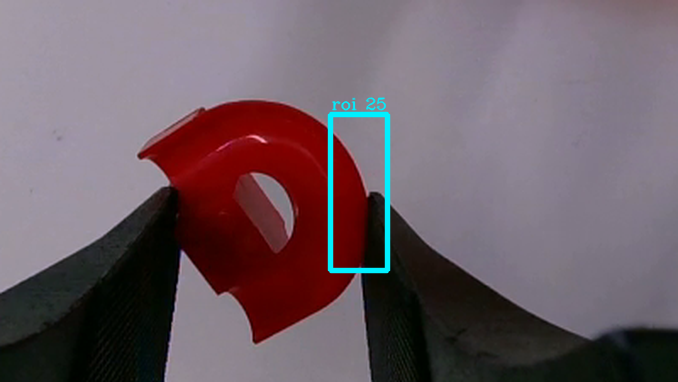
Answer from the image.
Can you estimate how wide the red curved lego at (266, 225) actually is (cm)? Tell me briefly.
Probably around 4 cm.

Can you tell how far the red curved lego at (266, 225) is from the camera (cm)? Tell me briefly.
Its depth is about 14 cm.

